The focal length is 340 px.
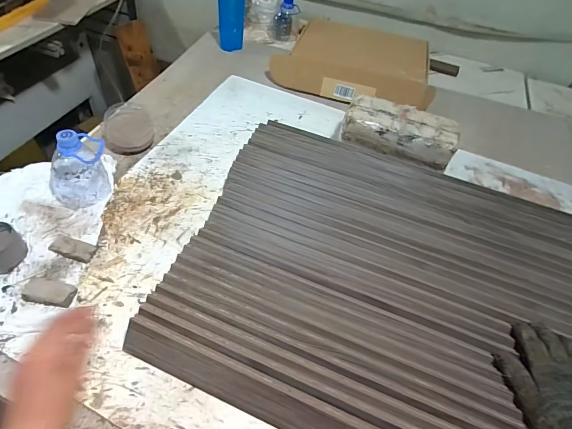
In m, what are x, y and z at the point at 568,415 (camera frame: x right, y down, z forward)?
(0.316, 0.226, 0.420)

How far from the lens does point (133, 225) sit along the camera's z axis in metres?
0.61

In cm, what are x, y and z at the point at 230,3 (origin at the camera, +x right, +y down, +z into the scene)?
(-16.6, -62.0, 100.1)

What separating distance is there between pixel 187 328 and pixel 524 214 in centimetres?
65.1

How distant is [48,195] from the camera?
0.61 meters

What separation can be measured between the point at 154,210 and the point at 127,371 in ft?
0.95

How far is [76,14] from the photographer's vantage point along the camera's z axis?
119.7 centimetres

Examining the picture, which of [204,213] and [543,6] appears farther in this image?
[543,6]

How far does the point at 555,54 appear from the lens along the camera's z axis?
1214 mm

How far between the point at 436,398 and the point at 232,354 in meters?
0.27

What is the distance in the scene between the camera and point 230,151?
78.0cm

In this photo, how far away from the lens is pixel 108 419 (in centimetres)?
41.7

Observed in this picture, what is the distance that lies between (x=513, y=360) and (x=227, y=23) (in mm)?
1068

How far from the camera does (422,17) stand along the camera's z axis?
1.22 meters

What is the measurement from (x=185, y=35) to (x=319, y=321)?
162.5 cm

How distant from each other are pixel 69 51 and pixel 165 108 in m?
1.18

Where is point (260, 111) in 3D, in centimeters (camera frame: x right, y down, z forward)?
(-7.0, -26.6, 89.0)

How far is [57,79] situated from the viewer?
158.0 cm

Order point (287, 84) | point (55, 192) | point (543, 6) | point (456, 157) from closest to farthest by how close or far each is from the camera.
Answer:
point (55, 192), point (456, 157), point (287, 84), point (543, 6)

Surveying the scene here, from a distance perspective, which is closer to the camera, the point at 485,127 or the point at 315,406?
the point at 315,406

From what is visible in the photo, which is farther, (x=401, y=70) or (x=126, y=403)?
(x=401, y=70)

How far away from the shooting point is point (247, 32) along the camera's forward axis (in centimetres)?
121.4

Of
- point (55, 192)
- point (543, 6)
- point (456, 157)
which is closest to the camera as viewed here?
point (55, 192)
